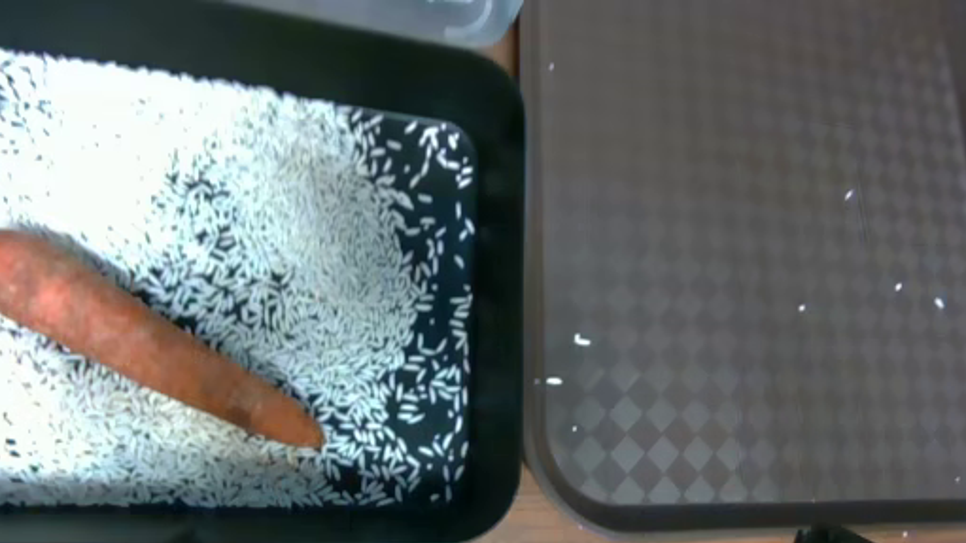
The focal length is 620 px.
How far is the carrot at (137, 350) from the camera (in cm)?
20.1
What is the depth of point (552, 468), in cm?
25.8
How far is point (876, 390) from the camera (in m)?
0.31
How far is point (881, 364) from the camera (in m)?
0.32
